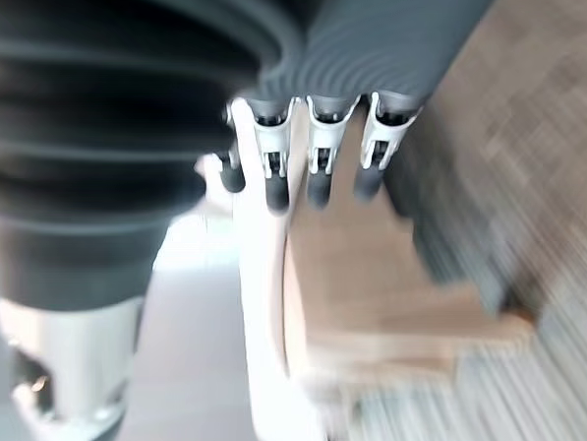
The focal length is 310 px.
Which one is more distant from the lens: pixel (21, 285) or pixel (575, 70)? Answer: Pixel (575, 70)
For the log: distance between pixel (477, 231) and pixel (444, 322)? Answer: Around 34 centimeters
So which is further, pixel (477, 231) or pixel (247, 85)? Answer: Pixel (477, 231)
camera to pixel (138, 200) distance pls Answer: Around 7 centimeters
